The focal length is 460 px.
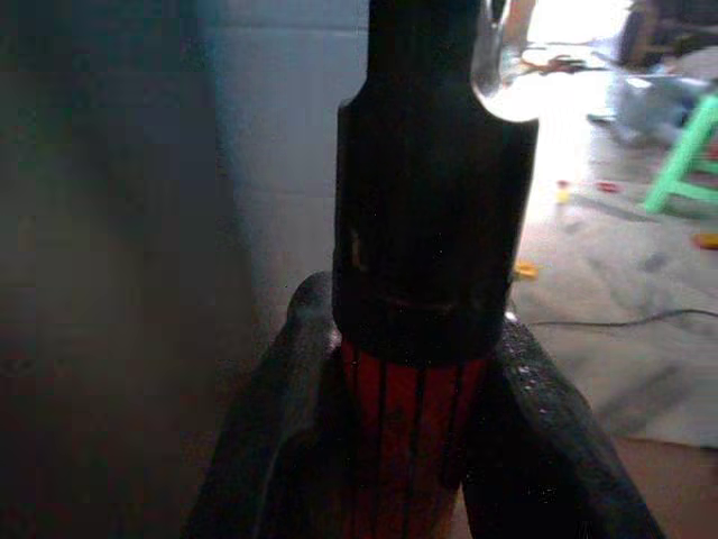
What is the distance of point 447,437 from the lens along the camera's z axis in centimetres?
6.7

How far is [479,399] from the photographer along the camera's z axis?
67 millimetres

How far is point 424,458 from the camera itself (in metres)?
0.069

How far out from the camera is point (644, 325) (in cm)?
112.7

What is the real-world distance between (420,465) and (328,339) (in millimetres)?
24

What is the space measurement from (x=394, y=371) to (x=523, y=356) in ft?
0.060

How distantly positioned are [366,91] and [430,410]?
4.4 cm

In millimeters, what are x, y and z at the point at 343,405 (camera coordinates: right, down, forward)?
(-3, 20, 65)

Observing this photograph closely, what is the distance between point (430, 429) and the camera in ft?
0.215

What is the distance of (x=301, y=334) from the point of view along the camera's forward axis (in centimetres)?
7.1

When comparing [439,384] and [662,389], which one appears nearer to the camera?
[439,384]

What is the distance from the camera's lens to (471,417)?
0.067m

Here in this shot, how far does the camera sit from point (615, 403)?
3.042ft

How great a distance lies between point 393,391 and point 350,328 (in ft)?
0.034

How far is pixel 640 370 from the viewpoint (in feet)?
3.292

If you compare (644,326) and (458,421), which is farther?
(644,326)

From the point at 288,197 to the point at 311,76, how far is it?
0.588 feet

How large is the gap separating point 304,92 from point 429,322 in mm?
585

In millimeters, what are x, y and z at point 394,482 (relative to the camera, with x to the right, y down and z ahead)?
(5, 34, 72)

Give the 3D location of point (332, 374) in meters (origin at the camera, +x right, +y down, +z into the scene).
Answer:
(-0.004, 0.015, 0.065)
